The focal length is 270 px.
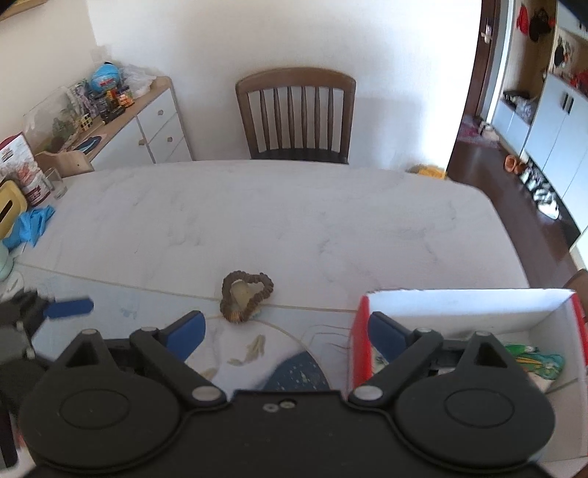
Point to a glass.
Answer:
(55, 183)

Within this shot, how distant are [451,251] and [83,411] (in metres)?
0.440

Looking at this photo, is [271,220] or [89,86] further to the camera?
[89,86]

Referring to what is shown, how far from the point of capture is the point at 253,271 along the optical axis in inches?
14.51

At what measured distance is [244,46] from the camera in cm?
84.0

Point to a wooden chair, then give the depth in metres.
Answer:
[298, 113], 1.020 metres

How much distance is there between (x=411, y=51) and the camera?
2.527 feet

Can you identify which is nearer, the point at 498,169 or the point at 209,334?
the point at 209,334

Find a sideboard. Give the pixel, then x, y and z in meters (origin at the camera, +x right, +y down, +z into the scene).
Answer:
(146, 121), at (-0.537, -0.493, 0.855)

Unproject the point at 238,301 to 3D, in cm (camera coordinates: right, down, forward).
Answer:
(-6.0, 6.1, 32.5)

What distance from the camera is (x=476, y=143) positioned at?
1.972 m

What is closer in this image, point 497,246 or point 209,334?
point 209,334

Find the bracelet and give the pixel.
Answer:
[247,296]

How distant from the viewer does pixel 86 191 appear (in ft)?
1.780

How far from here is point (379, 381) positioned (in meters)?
0.062

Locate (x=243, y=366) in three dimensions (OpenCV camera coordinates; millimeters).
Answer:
(-51, 131, 290)

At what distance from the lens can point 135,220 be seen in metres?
0.452

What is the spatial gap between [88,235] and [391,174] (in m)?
0.607

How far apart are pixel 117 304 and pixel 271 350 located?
24.4 cm

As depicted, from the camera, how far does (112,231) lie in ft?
1.446

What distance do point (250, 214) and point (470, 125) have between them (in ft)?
9.312
